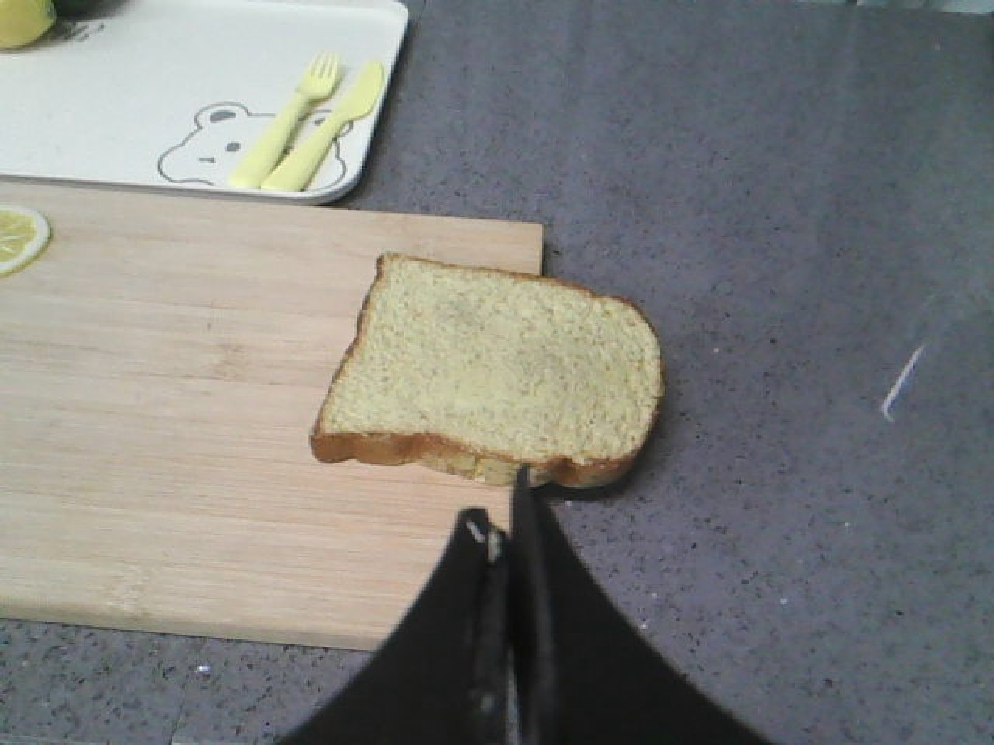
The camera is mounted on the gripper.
You're trying to reach the bread. Move left or right?
left
Camera-to-bread range?
about 13.2 in
